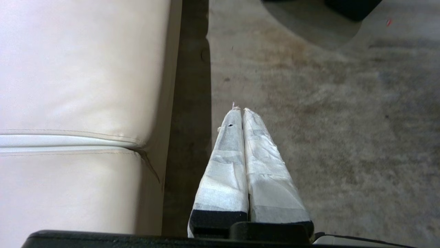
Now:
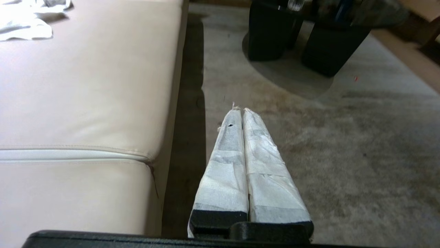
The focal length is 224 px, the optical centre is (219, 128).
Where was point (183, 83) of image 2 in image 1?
[185, 31]
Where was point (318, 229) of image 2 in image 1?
[327, 196]
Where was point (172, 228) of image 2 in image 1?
[176, 193]
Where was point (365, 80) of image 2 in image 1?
[399, 25]
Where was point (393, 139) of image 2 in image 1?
[422, 98]
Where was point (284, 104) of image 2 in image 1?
[301, 56]
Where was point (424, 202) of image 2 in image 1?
out of view
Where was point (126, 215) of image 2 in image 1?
[111, 221]
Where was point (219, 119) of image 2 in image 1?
[226, 75]
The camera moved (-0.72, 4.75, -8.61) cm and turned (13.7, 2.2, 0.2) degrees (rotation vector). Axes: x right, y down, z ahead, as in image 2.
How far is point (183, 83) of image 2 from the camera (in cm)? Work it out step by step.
Same point in image 1: (185, 31)
Lens distortion: small
Without the rotation = (185, 31) rotated by (-13.7, -2.2, -0.2) degrees = (179, 89)
Shift in y = 89 − 83 = 6 px, too small to triangulate
Estimated depth ≈ 120.3 cm
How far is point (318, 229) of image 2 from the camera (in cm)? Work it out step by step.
Same point in image 1: (327, 196)
Lens distortion: small
Without the rotation = (327, 196) rotated by (-13.7, -2.2, -0.2) degrees = (328, 258)
Shift in y = 258 − 229 = 29 px
Pixels from centre = 258 − 128 = 130 px
Depth = (focal length × move down − pixels from centre × move ahead) / shift = (224 × 4.75 − 130 × (-8.61)) / 29 = (1064 − (-1119.3)) / 29 = 2183.3 / 29 = 75.3 cm
